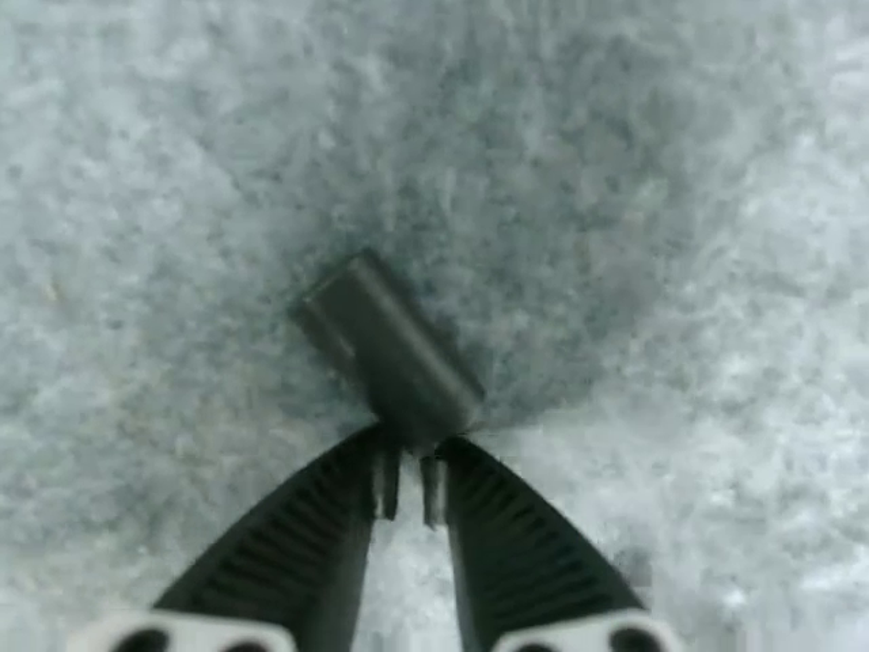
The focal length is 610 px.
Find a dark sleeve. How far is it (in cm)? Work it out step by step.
Location: (387, 348)
Opposite edges: (330, 278), (455, 432)
Size in pixels = √((455 - 330)² + (432 - 278)²) = 198 px
Physical size ≈ 3.5 cm
Distance = focal length × physical size / size in pixels = 610 × 3.5 / 198 = 10.8 cm
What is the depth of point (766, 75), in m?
0.108
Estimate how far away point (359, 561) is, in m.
0.104
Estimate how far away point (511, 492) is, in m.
0.103
